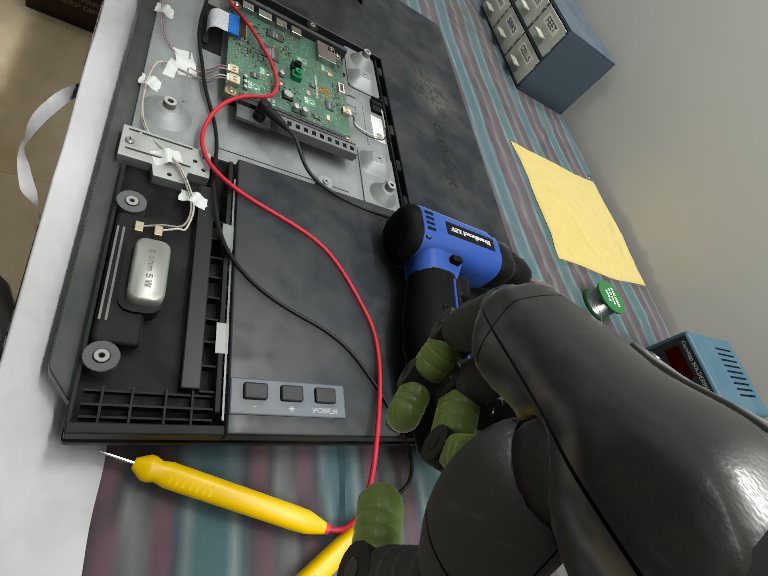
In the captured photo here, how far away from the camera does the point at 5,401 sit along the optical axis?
0.247 metres

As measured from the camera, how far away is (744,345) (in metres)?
0.716

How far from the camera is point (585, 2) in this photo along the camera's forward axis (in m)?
1.089

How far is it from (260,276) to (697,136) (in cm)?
86.2

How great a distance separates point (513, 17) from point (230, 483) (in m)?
1.089

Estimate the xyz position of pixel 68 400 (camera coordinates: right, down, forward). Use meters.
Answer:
(-0.173, 0.062, 0.251)

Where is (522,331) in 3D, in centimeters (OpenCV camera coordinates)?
(3.4, 1.1, 11.3)

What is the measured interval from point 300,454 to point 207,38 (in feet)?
1.341

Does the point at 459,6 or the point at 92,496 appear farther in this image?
the point at 459,6

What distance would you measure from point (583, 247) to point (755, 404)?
0.312 meters

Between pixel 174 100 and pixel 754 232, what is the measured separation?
33.34 inches

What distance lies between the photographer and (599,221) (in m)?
0.852

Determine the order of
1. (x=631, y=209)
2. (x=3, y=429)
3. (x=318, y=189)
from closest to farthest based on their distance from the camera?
(x=3, y=429)
(x=318, y=189)
(x=631, y=209)

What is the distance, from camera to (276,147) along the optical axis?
43.8 cm

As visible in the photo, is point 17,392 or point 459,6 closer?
point 17,392

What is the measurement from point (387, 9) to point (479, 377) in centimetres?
73.4

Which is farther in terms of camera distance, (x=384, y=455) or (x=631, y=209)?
(x=631, y=209)

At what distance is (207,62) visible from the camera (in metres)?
0.444

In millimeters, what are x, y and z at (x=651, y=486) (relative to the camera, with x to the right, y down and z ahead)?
(40, 29, 68)

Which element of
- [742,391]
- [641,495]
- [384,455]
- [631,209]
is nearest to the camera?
[641,495]

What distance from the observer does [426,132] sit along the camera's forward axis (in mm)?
597

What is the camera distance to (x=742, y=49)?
78.9cm

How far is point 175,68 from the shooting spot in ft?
1.350
